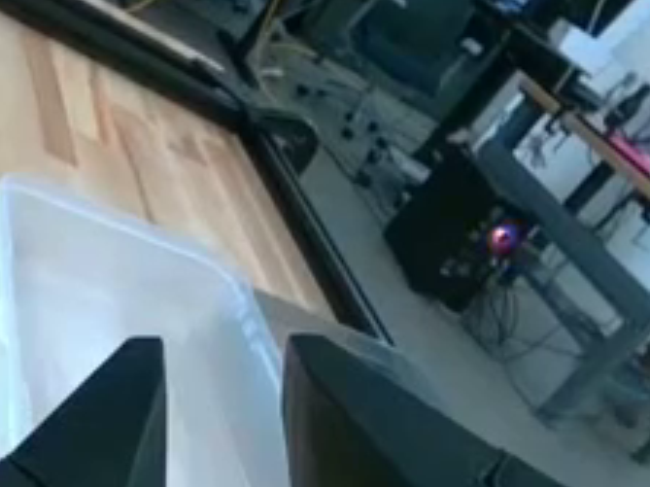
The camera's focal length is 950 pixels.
* **farther target (pixel (x=304, y=237), pixel (x=400, y=223)):** Pixel (x=400, y=223).
* **pixel (x=628, y=16)/pixel (x=205, y=275) closer to camera:** Pixel (x=205, y=275).
* **which farther pixel (x=537, y=293) or pixel (x=21, y=217):** Pixel (x=537, y=293).
* **depth at pixel (x=508, y=319):** 3.66m.
* **pixel (x=508, y=319) to pixel (x=21, y=217) straight line:** 3.37m.
